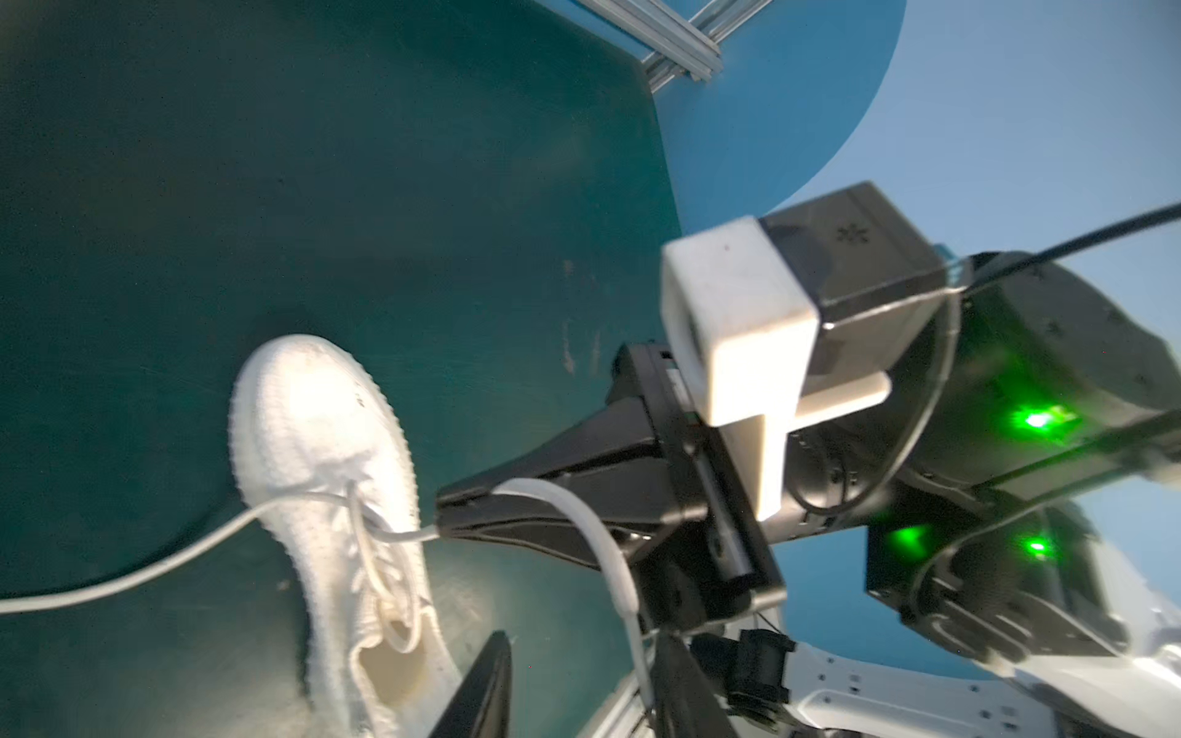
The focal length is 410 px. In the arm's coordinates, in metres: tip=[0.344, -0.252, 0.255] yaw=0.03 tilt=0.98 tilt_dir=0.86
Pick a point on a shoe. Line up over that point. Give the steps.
Shoe: at (317, 436)
Where the gripper would land: (324, 550)
Gap right in the picture: about -0.006 m
Gap up in the picture: about 0.060 m
Picture right, in the arm's axes = (cos(yaw), sin(yaw)) = (cos(0.03), sin(0.03)) = (1.000, 0.030)
Picture up, in the arm's axes = (-sin(yaw), cos(yaw)) = (-0.030, 1.000)
Move = gap right * picture right + gap up * picture up = -0.006 * (1.000, 0.030) + 0.060 * (-0.030, 1.000) = (-0.008, 0.060) m
Goal = tip + move = (0.344, -0.252) + (-0.008, 0.060) = (0.336, -0.192) m
Distance to move = sqrt((-0.008)^2 + 0.060^2) = 0.061 m
Already lined up (within 0.02 m)? 0.061 >= 0.02, so no
